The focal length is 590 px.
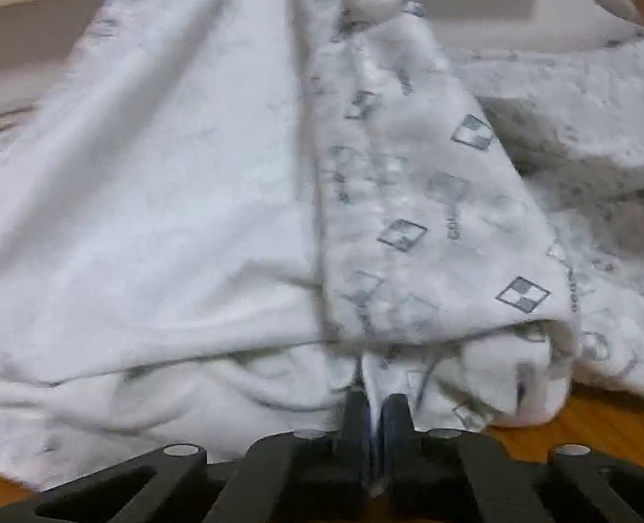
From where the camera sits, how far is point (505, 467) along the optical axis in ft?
0.275

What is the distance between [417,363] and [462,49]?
42.3 centimetres

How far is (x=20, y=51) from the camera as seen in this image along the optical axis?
31.4 centimetres

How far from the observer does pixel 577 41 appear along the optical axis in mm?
582

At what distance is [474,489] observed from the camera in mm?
77

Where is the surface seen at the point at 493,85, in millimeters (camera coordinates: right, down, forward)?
(126, -131, 415)

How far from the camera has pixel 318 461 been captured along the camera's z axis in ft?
0.314

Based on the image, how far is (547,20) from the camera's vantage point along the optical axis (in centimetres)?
53.9

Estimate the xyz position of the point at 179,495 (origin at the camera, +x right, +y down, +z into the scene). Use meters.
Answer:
(-0.021, 0.034, 0.080)

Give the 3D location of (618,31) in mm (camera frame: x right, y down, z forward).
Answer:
(355, -280, 615)

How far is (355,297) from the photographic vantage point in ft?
0.486

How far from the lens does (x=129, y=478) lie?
3.28 inches

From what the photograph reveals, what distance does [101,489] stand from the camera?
7.9cm
